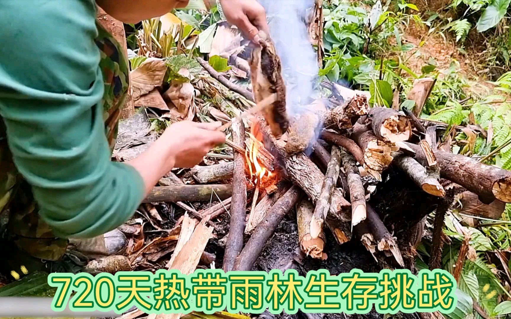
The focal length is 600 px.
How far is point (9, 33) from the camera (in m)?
0.623
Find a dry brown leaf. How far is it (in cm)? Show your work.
Location: (148, 76)
Endpoints: (133, 97), (162, 59)
Size in the image = √((162 - 133)² + (97 - 59)²) = 48 px
Actual size ≈ 11.2 cm
Distance = focal length × actual size / size in the image = 600 × 11.2 / 48 = 140.0 cm
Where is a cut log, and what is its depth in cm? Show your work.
Location: (237, 199)
Endpoints: (231, 270), (240, 118)
Size in the image = √((240 - 231)² + (270 - 118)²) = 152 px
Actual size ≈ 26.9 cm
Distance = focal length × actual size / size in the image = 600 × 26.9 / 152 = 106.2 cm
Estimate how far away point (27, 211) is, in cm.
84.0
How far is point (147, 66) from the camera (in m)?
1.365
